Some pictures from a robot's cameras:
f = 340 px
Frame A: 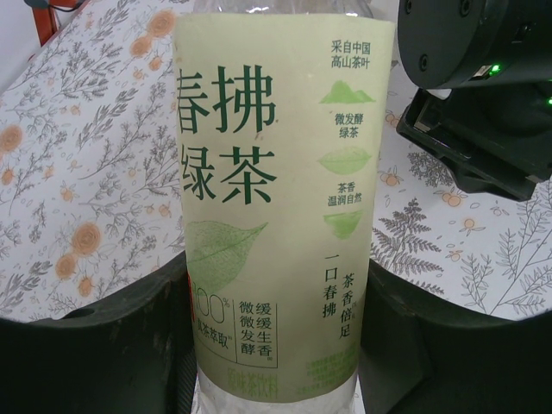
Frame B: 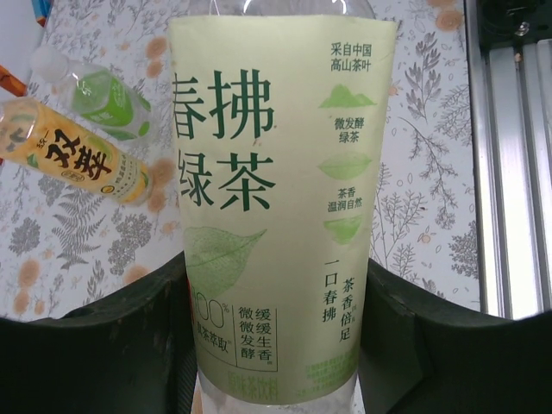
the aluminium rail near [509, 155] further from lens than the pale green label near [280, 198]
Yes
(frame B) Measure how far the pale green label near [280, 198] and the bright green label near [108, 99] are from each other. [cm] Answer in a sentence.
The direct distance between the pale green label near [280, 198] and the bright green label near [108, 99] works out to 38.7 centimetres.
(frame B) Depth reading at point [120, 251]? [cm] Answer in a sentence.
Point [120, 251] lies at roughly 44.4 centimetres from the camera.
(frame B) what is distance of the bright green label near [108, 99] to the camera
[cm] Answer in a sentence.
The bright green label near [108, 99] lies at roughly 38.9 centimetres from the camera.
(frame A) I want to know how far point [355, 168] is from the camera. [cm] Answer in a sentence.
The depth at point [355, 168] is 7.9 centimetres.
